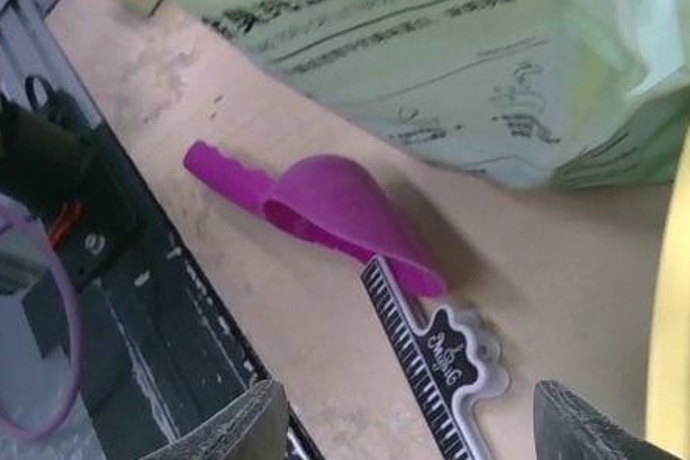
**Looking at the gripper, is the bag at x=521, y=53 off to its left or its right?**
right

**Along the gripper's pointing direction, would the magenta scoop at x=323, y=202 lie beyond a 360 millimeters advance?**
No

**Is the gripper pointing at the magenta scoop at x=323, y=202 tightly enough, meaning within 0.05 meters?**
No

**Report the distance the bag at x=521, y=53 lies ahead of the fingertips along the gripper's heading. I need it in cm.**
10.6

